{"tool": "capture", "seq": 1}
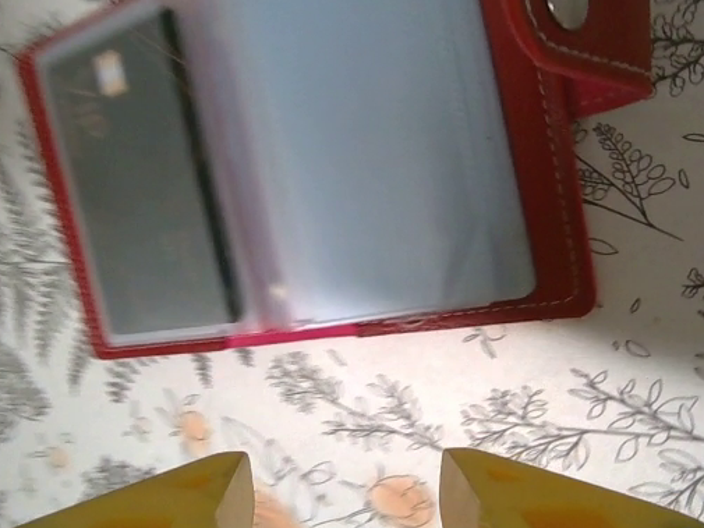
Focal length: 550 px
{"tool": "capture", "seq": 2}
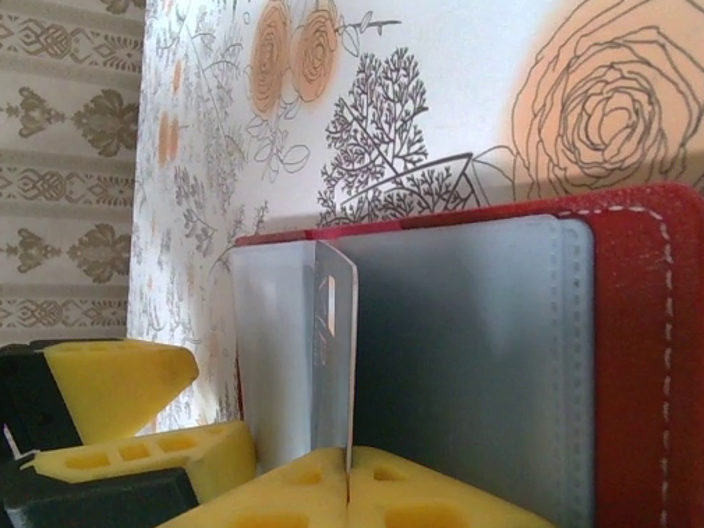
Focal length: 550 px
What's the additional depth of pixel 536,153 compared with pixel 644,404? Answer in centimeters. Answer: 2.2cm
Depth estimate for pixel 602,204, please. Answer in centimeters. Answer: 6.7cm
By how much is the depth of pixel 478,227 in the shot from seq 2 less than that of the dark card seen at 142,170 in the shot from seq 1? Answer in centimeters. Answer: 6.9cm
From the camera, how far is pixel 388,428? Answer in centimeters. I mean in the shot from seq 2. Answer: 10.9cm
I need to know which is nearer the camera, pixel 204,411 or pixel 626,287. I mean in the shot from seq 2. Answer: pixel 626,287
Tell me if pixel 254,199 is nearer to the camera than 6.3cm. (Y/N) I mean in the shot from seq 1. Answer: N
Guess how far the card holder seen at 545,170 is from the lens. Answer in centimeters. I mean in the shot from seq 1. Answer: 11.5cm
